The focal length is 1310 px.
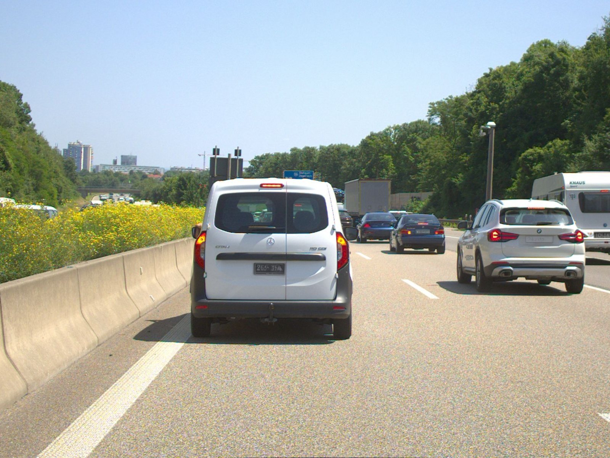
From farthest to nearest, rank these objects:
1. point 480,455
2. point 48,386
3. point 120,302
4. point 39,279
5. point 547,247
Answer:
1. point 547,247
2. point 120,302
3. point 39,279
4. point 48,386
5. point 480,455

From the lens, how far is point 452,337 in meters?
15.2

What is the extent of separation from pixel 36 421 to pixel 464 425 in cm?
296

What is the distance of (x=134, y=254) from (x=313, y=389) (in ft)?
23.4

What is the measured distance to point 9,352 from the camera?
999 cm

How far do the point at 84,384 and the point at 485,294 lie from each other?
41.7 feet

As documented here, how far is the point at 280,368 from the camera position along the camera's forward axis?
12120mm

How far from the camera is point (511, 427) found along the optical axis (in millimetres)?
9071

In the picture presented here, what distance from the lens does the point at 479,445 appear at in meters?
8.36

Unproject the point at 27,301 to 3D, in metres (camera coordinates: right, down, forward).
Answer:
(-2.27, 0.59, 10.74)

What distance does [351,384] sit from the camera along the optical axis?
11113mm

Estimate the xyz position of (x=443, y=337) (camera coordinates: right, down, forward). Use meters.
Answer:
(1.62, 1.25, 15.25)

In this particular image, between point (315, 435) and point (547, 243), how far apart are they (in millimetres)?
14160

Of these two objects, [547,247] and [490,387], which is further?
[547,247]

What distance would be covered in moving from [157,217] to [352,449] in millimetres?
14656

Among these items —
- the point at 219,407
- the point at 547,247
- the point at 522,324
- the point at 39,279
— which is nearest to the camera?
the point at 219,407

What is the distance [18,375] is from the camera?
32.3 ft

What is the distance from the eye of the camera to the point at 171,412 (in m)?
9.51

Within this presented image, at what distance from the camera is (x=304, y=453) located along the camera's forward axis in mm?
8031

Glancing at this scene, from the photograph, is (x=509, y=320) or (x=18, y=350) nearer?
(x=18, y=350)

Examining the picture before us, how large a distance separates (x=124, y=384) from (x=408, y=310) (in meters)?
8.74

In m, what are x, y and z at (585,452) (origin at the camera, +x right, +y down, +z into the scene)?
(1.75, 1.38, 8.15)

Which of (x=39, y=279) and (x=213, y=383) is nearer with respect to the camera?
(x=213, y=383)
